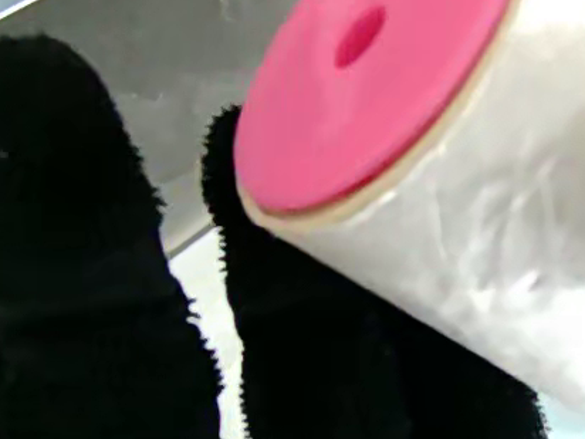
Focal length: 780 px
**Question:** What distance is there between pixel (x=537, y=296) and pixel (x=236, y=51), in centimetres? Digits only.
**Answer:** 32.3

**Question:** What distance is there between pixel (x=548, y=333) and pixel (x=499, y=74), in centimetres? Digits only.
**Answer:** 3.4

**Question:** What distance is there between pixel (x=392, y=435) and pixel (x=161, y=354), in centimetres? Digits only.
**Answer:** 3.3

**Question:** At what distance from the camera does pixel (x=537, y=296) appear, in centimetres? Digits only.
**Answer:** 8.7

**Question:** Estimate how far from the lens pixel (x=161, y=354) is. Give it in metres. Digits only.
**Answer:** 0.091

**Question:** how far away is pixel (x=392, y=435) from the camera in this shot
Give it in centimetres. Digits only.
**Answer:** 10.3

